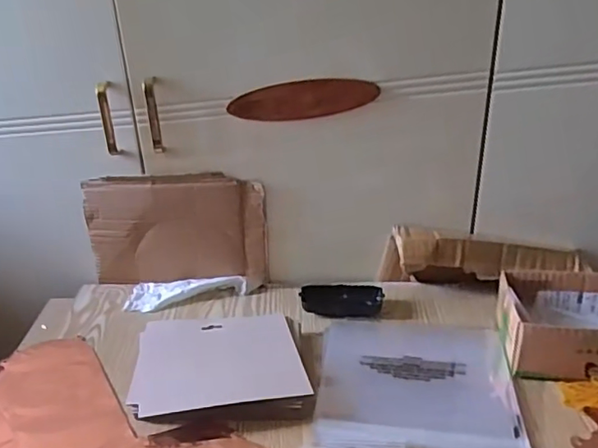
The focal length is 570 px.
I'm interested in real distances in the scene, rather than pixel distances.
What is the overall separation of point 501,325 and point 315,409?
11.07 inches

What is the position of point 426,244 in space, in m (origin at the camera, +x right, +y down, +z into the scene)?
(0.169, 0.032, 0.839)

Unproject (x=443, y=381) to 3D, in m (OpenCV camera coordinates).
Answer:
(0.162, 0.184, 0.684)

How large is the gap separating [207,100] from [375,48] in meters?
0.231

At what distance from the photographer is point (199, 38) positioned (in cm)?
78.2

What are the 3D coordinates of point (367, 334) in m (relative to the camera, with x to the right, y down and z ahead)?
(0.086, 0.147, 0.771)

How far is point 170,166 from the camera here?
84.5 cm

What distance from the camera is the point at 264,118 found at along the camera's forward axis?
0.816 m

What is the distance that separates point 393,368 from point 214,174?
1.197 feet

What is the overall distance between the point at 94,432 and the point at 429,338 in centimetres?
44.1

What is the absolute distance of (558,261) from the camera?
857mm

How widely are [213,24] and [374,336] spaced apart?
1.516ft

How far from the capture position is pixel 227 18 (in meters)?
0.780

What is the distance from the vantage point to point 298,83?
2.650ft

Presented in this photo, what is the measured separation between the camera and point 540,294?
785 mm

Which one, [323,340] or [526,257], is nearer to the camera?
[323,340]

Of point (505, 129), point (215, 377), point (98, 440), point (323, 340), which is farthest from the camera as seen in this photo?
point (505, 129)

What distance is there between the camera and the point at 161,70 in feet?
2.575

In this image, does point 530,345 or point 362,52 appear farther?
point 362,52

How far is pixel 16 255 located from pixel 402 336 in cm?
90.3

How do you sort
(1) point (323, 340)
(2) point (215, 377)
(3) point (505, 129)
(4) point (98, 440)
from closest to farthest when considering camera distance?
(4) point (98, 440) < (2) point (215, 377) < (1) point (323, 340) < (3) point (505, 129)

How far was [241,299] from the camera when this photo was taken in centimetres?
86.6

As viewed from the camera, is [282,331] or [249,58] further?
[249,58]
